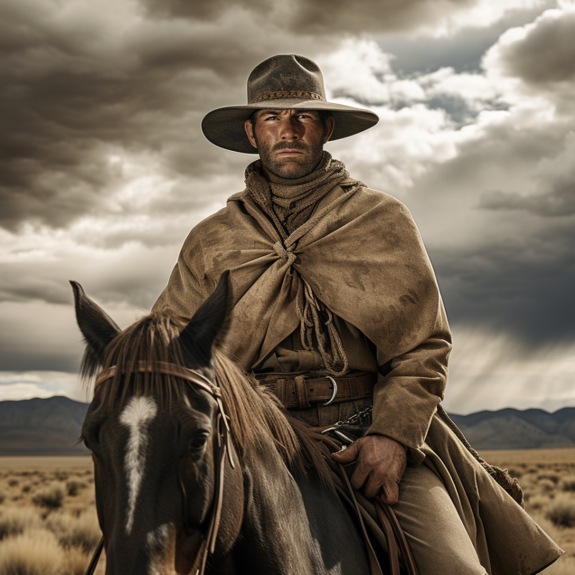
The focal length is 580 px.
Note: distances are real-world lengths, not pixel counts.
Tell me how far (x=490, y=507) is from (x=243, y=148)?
3492mm

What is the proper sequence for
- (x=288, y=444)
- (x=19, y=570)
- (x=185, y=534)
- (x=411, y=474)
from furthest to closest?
(x=19, y=570), (x=411, y=474), (x=288, y=444), (x=185, y=534)

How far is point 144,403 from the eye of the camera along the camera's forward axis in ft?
6.38

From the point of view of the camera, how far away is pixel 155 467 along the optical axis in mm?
1865

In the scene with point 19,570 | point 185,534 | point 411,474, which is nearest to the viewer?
point 185,534

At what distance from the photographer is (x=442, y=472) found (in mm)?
3260

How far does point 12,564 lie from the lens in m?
11.2

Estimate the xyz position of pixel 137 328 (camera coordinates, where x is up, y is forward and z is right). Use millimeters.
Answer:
(-155, 2213, -566)

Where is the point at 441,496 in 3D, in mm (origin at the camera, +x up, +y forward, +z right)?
(-1086, 3037, 801)

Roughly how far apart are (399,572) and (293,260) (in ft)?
6.24

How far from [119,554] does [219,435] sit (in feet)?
1.67

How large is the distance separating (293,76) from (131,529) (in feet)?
11.1

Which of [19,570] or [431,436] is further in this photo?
[19,570]

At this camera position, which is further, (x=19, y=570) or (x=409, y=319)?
(x=19, y=570)

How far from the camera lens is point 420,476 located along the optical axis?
315 centimetres

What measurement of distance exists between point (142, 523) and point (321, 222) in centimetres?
246

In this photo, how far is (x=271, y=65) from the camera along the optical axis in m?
4.34

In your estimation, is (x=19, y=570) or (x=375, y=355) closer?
(x=375, y=355)

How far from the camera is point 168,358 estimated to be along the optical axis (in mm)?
2089

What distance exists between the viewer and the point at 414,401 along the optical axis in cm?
319

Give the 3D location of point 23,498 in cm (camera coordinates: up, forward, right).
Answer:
(-846, 2359, -1062)

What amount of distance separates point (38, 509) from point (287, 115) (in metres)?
19.6

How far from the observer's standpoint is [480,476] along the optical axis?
3.50m
